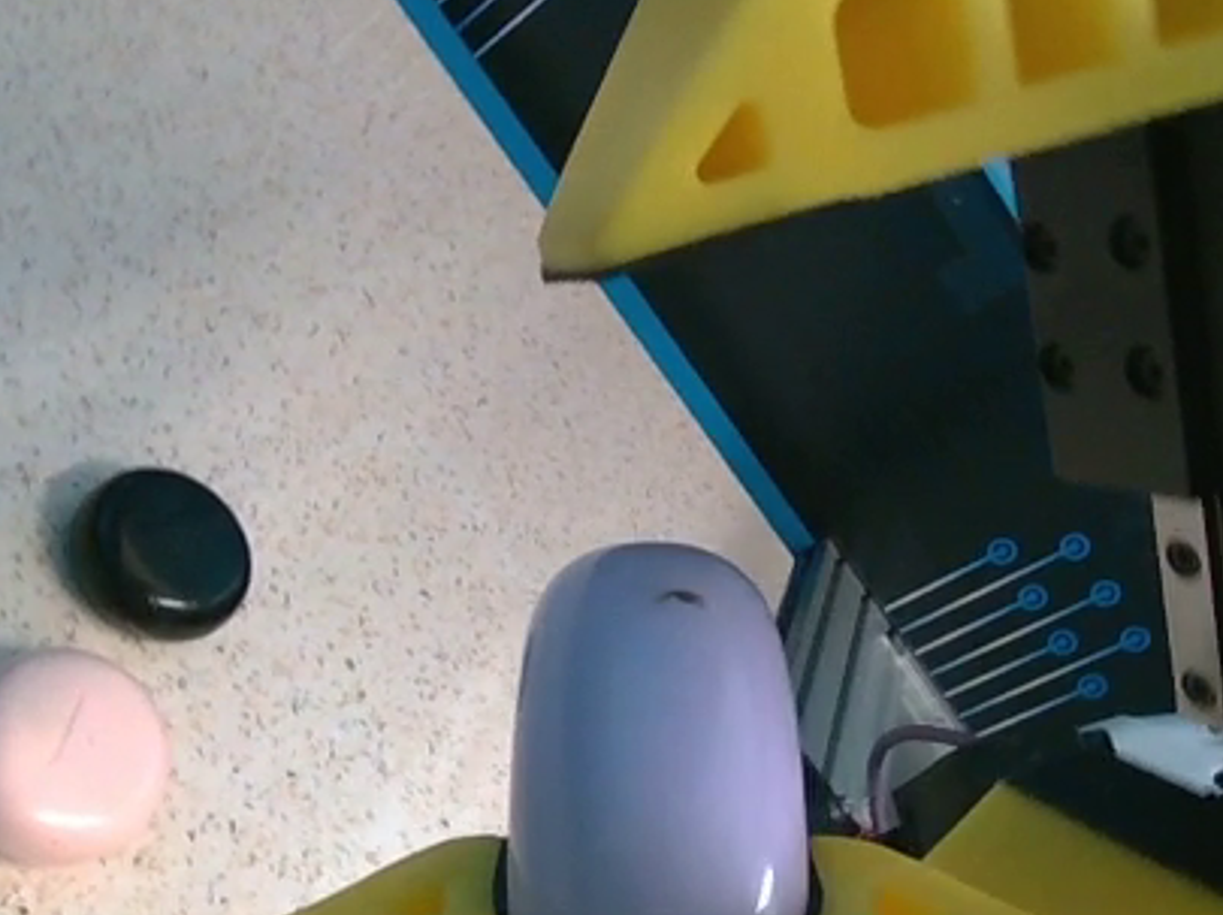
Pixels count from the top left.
Query: Locate a pink case and estimate the distance from the camera (m).
Result: (55, 753), 0.256 m
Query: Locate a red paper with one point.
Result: not in this picture
